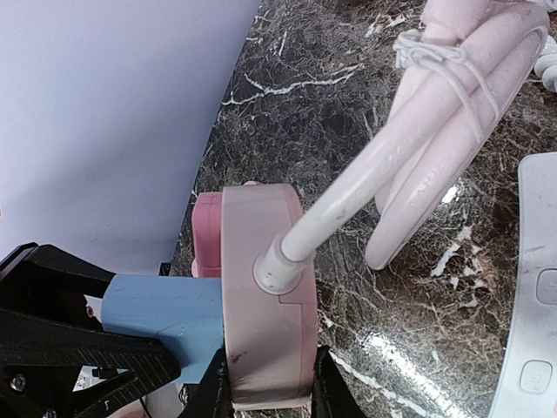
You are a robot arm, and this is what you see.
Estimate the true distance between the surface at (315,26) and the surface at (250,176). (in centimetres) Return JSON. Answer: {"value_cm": 19.7}
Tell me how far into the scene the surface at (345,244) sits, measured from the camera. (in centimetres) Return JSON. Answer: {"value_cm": 22.8}
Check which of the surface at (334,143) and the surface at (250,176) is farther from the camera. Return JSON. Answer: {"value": "surface at (250,176)"}
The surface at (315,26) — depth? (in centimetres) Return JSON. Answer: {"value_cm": 29.7}
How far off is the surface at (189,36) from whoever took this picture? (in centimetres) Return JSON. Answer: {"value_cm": 42.3}
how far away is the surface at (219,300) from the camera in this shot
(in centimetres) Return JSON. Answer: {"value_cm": 9.4}
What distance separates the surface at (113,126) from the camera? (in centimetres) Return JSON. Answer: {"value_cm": 43.3}
